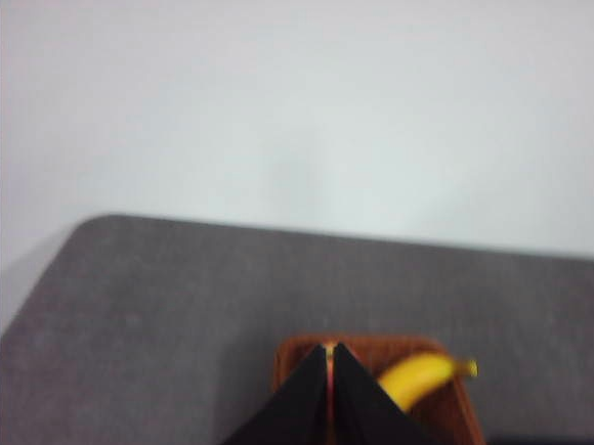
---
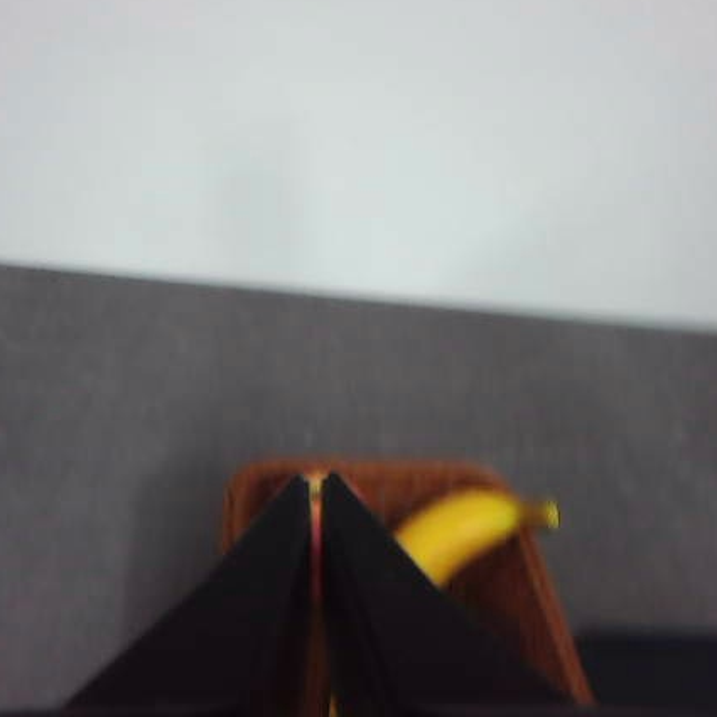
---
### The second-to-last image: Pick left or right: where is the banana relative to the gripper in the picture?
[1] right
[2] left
[1]

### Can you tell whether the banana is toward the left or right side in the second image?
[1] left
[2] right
[2]

